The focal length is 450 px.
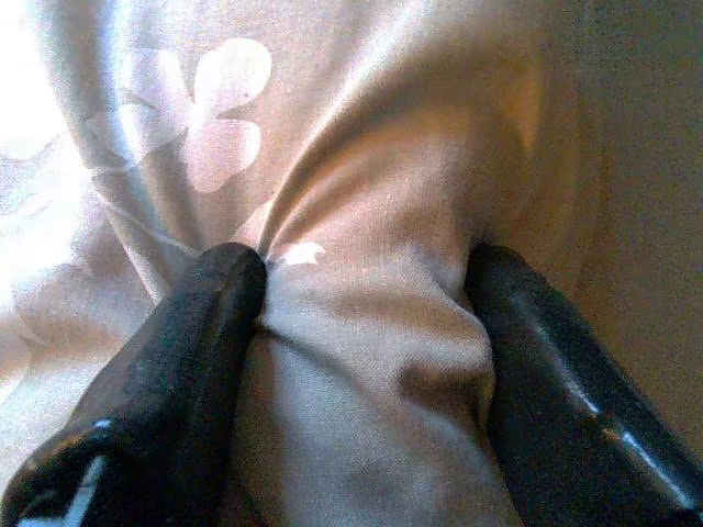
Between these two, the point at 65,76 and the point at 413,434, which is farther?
the point at 65,76

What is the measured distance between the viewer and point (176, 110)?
91 millimetres

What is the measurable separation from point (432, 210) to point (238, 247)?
3.9 centimetres

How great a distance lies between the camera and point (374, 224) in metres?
0.08

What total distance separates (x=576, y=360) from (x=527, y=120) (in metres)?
0.04

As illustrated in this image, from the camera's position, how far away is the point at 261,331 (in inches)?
3.23

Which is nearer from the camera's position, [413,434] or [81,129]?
[413,434]

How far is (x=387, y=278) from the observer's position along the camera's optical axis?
0.08 metres

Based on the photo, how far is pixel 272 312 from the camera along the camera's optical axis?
0.08 m

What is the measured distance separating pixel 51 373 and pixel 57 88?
0.195ft

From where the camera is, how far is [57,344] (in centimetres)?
9.0

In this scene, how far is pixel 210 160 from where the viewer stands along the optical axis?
3.58 inches

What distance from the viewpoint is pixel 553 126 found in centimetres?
8.8

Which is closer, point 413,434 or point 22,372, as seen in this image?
point 413,434

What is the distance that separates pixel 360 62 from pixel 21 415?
0.10 metres

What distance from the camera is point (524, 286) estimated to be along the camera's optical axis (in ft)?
0.24

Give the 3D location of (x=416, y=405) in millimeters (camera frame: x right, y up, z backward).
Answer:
(11, -22, -68)

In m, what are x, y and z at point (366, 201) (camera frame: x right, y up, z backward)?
(0.004, 0.010, -0.080)

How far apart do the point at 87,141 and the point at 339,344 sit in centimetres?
6.8

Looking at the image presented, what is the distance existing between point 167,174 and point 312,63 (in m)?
0.04

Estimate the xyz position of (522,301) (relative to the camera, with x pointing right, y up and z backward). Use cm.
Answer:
(2.9, -0.7, -7.2)
